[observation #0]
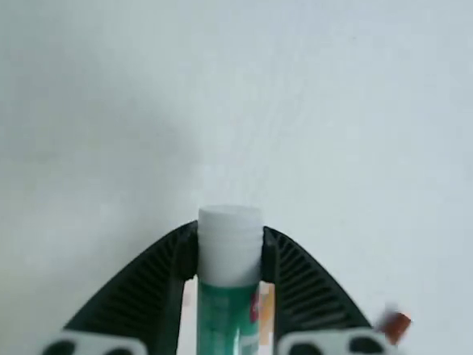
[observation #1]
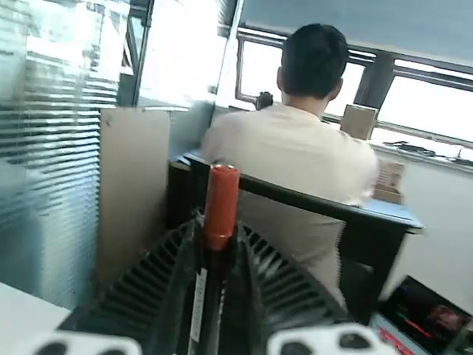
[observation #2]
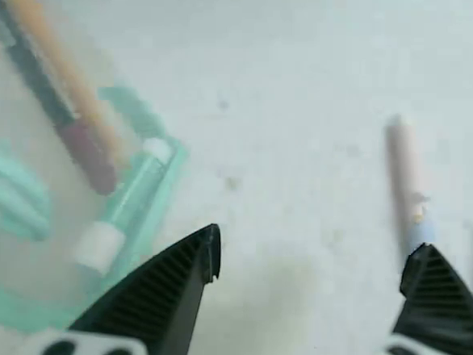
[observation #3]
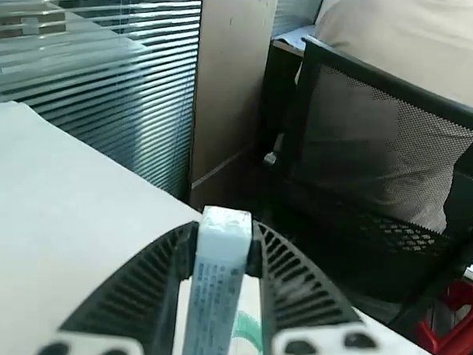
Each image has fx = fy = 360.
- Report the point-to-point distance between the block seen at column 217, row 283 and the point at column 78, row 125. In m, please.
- 0.820 m.
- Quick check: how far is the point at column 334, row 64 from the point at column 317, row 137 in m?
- 0.140 m.
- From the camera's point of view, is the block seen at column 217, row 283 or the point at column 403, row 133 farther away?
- The point at column 403, row 133.
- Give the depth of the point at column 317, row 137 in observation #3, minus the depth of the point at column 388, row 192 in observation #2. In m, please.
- 0.491 m.
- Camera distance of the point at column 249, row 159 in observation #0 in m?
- 0.184 m.
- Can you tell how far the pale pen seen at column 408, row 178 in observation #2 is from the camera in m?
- 0.205 m.
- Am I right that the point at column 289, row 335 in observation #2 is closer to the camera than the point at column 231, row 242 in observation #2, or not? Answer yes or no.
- Yes.
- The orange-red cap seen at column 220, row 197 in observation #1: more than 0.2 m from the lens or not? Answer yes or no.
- No.
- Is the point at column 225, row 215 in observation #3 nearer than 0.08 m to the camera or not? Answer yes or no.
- No.
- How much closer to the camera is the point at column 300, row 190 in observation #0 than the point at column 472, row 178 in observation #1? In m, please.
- 1.651 m.
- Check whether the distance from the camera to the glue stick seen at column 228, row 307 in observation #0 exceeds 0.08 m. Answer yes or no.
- Yes.
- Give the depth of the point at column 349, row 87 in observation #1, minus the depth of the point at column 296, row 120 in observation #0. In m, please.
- 1.737 m.
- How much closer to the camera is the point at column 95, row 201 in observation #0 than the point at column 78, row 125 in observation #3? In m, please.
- 0.679 m.
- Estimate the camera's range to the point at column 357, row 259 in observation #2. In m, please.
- 0.186 m.
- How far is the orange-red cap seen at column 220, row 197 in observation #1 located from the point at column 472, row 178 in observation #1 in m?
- 2.093 m.
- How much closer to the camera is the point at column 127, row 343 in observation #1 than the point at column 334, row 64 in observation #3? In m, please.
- 0.538 m.
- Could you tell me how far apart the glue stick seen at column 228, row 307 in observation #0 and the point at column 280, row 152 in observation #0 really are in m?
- 0.091 m.
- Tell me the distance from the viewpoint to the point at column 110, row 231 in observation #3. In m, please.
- 0.487 m.
